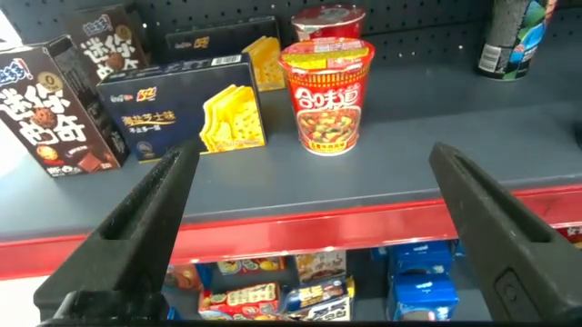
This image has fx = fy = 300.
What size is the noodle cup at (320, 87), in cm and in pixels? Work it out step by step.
True span ≈ 12.0 cm
Edges: (308, 150), (330, 37)
Span in the image = √((330 - 308)² + (150 - 37)²) = 115 px
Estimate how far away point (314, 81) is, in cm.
26.5
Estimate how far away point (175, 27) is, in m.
0.434
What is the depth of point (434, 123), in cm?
35.9
